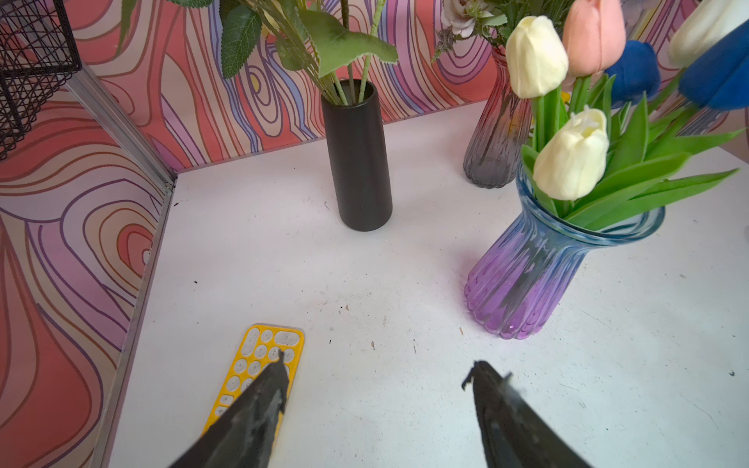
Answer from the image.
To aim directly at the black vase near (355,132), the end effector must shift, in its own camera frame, up.
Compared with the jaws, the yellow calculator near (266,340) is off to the left.
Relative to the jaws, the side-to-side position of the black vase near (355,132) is 2.6 cm left.
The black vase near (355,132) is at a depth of 32.6 cm.
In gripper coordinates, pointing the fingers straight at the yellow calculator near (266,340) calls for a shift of 15.1 cm left and 20.3 cm down.
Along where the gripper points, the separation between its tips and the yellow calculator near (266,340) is 19.6 cm.
